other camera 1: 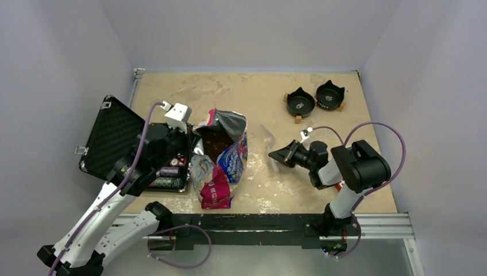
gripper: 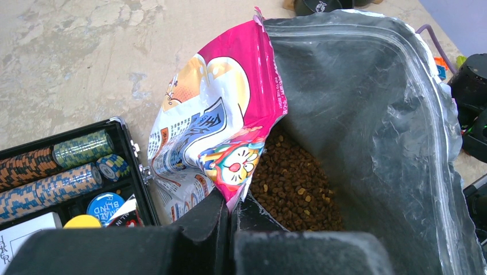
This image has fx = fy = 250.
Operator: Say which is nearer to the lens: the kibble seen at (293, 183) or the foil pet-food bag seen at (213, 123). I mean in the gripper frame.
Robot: the foil pet-food bag
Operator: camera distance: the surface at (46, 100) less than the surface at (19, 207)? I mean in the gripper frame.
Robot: no
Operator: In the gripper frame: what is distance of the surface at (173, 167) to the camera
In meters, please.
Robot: 0.167 meters
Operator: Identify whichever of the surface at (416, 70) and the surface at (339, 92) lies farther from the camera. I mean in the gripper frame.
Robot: the surface at (339, 92)
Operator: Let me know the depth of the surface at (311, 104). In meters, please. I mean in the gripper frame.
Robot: 0.243 meters
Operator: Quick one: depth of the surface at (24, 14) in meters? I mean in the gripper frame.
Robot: 0.444 meters
